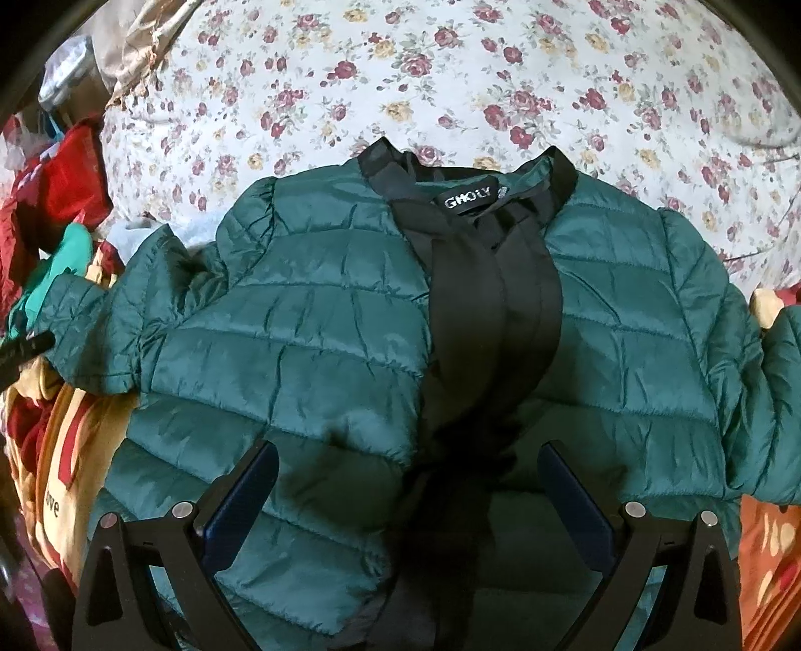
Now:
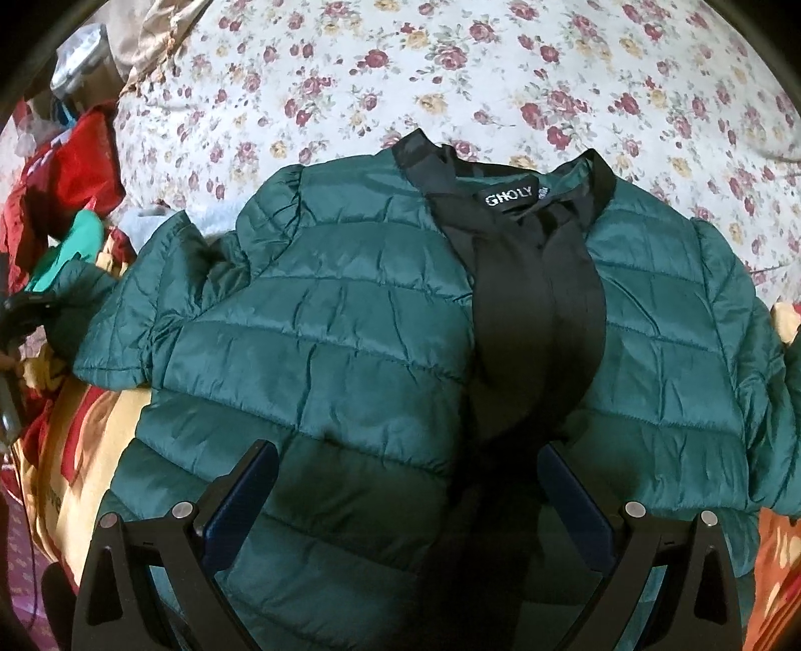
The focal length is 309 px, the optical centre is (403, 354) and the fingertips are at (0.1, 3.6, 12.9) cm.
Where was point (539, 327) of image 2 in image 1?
[491, 321]
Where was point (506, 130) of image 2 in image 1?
[470, 133]
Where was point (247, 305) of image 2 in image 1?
[224, 312]
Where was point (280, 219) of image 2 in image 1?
[255, 230]
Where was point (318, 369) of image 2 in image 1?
[286, 368]
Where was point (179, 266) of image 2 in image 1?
[163, 277]
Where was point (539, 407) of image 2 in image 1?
[487, 398]
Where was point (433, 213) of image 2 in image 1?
[395, 218]
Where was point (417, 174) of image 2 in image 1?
[379, 182]
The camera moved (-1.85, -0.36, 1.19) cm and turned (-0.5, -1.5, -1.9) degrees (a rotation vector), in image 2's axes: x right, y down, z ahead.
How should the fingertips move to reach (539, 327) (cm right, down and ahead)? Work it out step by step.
Same point in image 1: (491, 321)
Lens distortion: too large to triangulate
Depth by eye ~ 14.8 cm
Right of the camera ~ 7.0 cm
Down from the camera ~ -1.4 cm
From the fingertips = (right, down, depth) - fingertips = (7.0, -1.4, 14.8) - (0.1, 3.6, 12.9) = (6.9, -5.0, 1.9) cm
Would closing now pinch that exact spot? no
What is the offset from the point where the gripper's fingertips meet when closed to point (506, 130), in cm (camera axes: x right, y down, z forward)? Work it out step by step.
Same point in image 1: (470, 133)
Lens distortion: too large to triangulate
Depth by eye ~ 21.0 cm
Right of the camera ~ 9.2 cm
Down from the camera ~ -20.0 cm
From the fingertips = (right, down, depth) - fingertips = (9.2, -20.0, 21.0) - (0.1, 3.6, 12.9) = (9.1, -23.6, 8.1) cm
Would closing now pinch that exact spot? no
